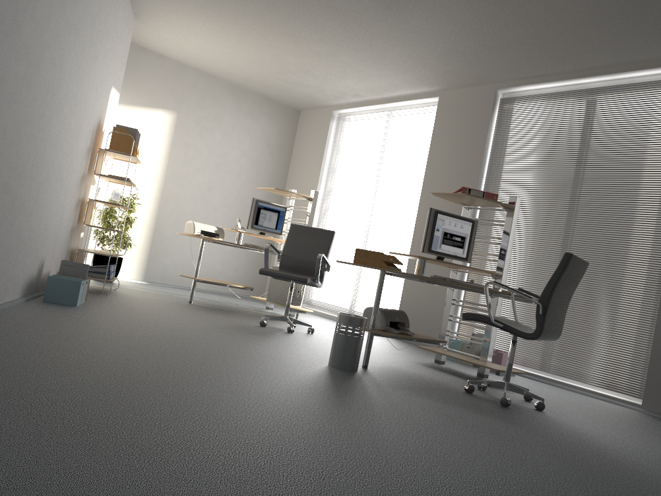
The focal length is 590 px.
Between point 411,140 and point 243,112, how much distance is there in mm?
2649

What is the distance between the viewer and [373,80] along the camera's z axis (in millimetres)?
7081

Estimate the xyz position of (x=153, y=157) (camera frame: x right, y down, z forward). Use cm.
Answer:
(-234, -120, 772)

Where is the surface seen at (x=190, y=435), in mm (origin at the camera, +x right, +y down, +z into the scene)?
(-481, 647, 2017)

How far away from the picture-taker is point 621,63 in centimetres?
532

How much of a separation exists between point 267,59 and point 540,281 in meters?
4.06

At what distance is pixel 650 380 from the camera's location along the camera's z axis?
473cm

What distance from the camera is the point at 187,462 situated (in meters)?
1.76

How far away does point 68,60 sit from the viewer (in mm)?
4220

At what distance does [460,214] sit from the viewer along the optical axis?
6.47 metres

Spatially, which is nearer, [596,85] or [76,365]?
[76,365]

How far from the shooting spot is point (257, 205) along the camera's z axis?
6.93 m

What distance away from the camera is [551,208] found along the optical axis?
5725 millimetres

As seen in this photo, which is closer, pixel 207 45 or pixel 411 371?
pixel 411 371

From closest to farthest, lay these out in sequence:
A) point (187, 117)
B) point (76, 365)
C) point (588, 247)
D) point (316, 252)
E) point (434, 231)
point (76, 365)
point (434, 231)
point (588, 247)
point (316, 252)
point (187, 117)

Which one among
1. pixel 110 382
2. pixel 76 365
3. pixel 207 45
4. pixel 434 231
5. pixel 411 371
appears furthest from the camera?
pixel 207 45

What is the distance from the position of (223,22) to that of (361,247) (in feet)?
10.7

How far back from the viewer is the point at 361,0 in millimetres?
5071

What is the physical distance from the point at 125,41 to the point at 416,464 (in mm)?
5683

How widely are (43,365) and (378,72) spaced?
17.2 feet

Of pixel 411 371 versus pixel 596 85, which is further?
pixel 596 85

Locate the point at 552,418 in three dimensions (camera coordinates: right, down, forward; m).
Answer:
(1.39, 1.07, 3.67)

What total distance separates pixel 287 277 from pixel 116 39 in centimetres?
291
